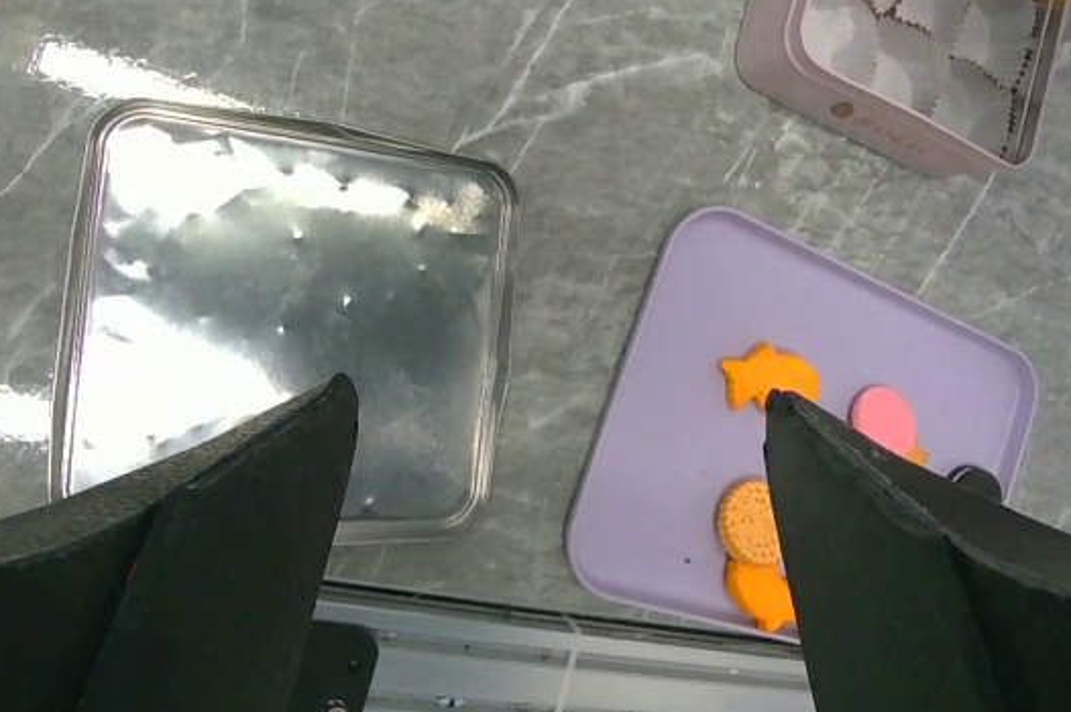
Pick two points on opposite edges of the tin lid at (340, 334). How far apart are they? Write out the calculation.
Real size ≈ 19.1 cm
Endpoints: (69, 290), (505, 361)
Size in the image = √((505 - 69)² + (361 - 290)²) = 442 px
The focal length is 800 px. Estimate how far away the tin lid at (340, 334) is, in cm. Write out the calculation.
Distance = focal length · real size / size in the image = 800 · 19.1 / 442 = 34.6 cm
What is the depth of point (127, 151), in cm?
33.1
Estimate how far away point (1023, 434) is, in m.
0.542
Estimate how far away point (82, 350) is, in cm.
32.8
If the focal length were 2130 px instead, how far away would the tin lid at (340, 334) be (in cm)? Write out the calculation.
Distance = focal length · real size / size in the image = 2130 · 19.1 / 442 = 92.0 cm
